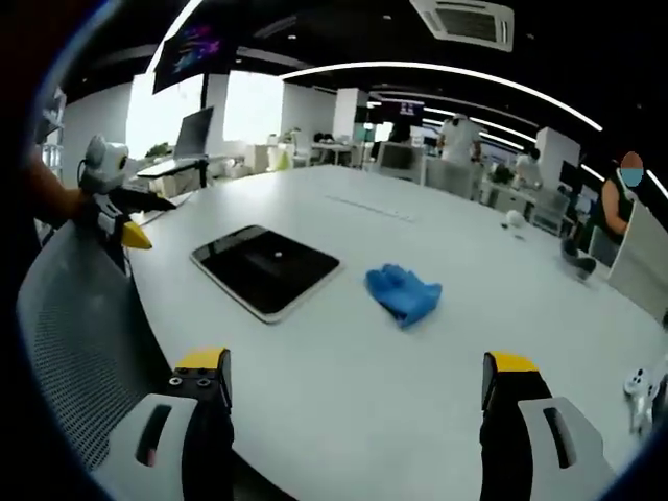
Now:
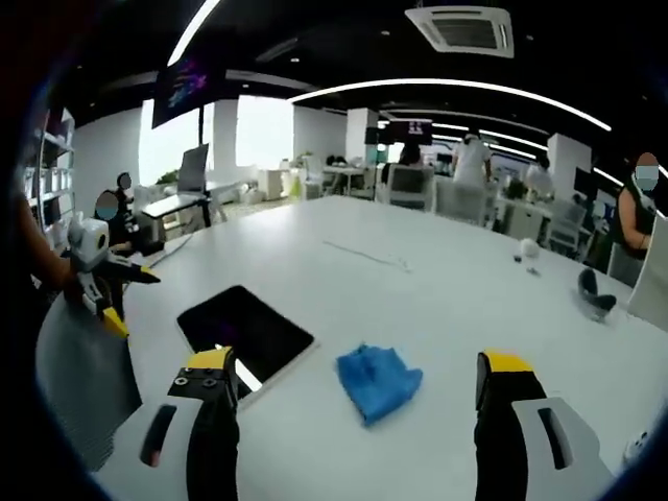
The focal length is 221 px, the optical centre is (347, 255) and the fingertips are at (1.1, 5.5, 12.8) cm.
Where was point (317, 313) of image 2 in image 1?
[335, 245]
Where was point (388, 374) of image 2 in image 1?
[414, 285]
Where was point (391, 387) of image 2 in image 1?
[420, 294]
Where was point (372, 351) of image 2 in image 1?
[395, 270]
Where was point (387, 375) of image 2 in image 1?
[414, 285]
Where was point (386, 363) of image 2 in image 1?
[410, 278]
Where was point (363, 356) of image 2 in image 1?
[388, 274]
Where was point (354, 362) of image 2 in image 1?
[382, 277]
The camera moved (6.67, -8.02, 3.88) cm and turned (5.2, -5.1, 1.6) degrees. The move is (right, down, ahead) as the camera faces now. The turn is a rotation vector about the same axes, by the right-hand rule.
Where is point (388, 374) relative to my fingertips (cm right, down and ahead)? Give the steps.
Match in image 1: (414, 285)
Lens distortion: too large to triangulate
Depth by eye: about 23.8 cm
Right of the camera: about 4.9 cm
Down from the camera: about 14.5 cm
From the fingertips = (right, down, depth) - fingertips = (4.9, 14.5, 23.8) - (1.1, 5.5, 12.8) = (3.8, 9.0, 11.0) cm
If I closed now, would that point be between the fingertips? no
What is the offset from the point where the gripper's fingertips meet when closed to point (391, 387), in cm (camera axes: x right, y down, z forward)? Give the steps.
Match in image 1: (420, 294)
Lens distortion: too large to triangulate
Depth by eye: about 21.9 cm
Right of the camera: about 5.1 cm
Down from the camera: about 15.2 cm
From the fingertips = (right, down, depth) - fingertips = (5.1, 15.2, 21.9) - (1.1, 5.5, 12.8) = (4.0, 9.7, 9.1) cm
If I closed now, would that point be between the fingertips? no
